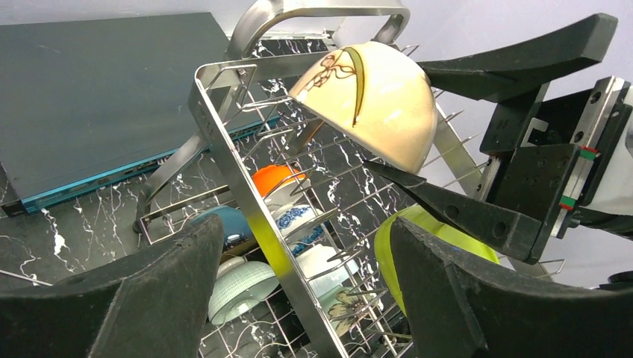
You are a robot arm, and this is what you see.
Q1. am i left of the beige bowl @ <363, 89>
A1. Yes.

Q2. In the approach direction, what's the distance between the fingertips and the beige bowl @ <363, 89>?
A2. 9 centimeters.

